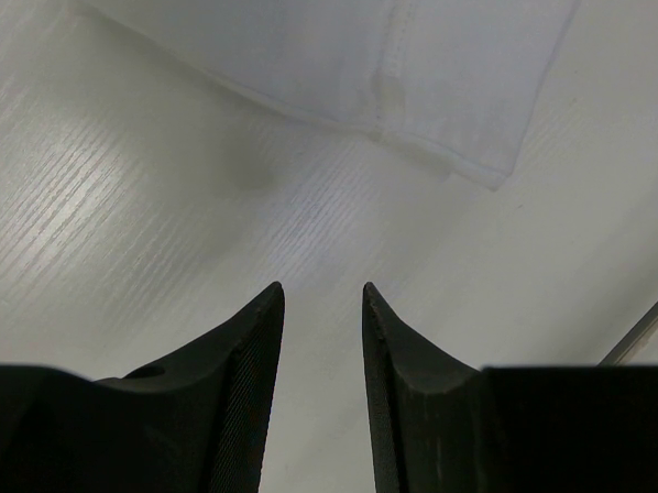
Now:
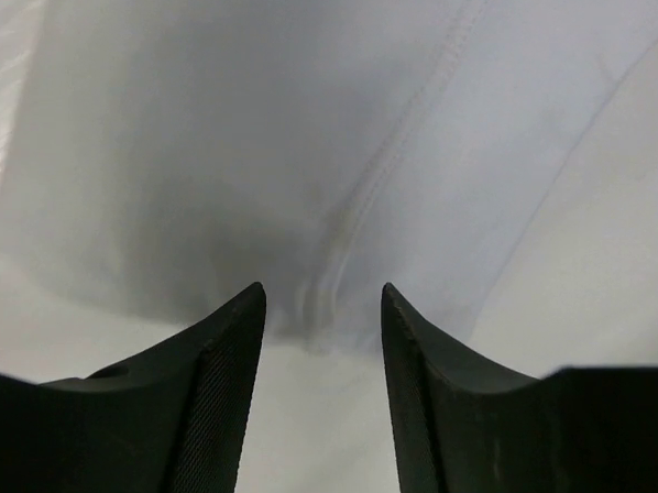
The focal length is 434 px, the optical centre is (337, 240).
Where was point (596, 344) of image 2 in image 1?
[575, 267]
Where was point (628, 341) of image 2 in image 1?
[608, 258]
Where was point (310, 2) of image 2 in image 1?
[204, 23]
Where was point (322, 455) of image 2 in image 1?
[334, 414]
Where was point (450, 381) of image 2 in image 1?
on the gripper
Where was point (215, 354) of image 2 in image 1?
on the gripper
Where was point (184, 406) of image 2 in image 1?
on the gripper
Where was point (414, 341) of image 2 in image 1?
on the gripper
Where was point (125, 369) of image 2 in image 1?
on the gripper
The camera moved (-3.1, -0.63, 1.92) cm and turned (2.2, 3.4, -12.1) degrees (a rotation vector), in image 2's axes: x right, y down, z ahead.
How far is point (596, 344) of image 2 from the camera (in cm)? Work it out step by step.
Same point in image 1: (575, 267)
Lens distortion: small
Without the rotation = (575, 267) rotated by (-2.2, -3.4, 12.1) degrees = (532, 328)
Parallax in x = 532 - 596 = -64 px
Pixels from centre = 532 - 337 = 195 px
Depth = (focal length × move right - pixels from centre × move ahead) / parallax = (434 × (-3.1) - 195 × 1.92) / (-64) = (-1345.4 - 374.4) / (-64) = -1719.8 / (-64) = 26.9 cm
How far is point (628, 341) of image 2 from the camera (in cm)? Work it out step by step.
Same point in image 1: (608, 258)
Lens distortion: small
Without the rotation = (608, 258) rotated by (-2.2, -3.4, 12.1) degrees = (564, 326)
Parallax in x = 564 - 628 = -64 px
Pixels from centre = 564 - 337 = 227 px
Depth = (focal length × move right - pixels from centre × move ahead) / parallax = (434 × (-3.1) - 227 × 1.92) / (-64) = (-1345.4 - 435.84) / (-64) = -1781.24 / (-64) = 27.8 cm
